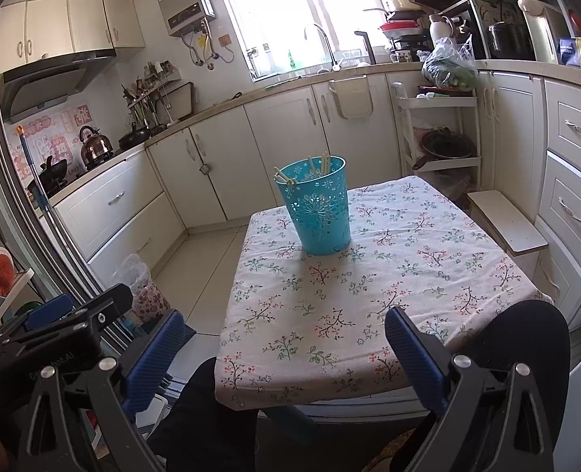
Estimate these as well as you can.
For this image, determine the depth of pixel <207, 275>. Answer in cm. Round it. Return JSON.
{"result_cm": 129}
Give the 3D distance separating pixel <195, 435> and pixel <383, 200>. Answer in cm. Round it. Return JSON.
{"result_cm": 62}
what depth is pixel <249, 99> at
Answer in cm. Round it. Return JSON.
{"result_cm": 114}
Quick one: how much further out is pixel <383, 200> than pixel <195, 435> (cm)? Round it. Return JSON.
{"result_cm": 35}
How far does pixel <173, 81> lie from the point of view of this shot (cm)? Round it. Return JSON.
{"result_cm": 152}
How far does the camera sit from pixel <257, 114> (cm)? Round it. Return JSON.
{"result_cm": 118}
Let me know the depth of pixel <310, 91>. Answer in cm. Round it. Return JSON.
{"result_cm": 107}
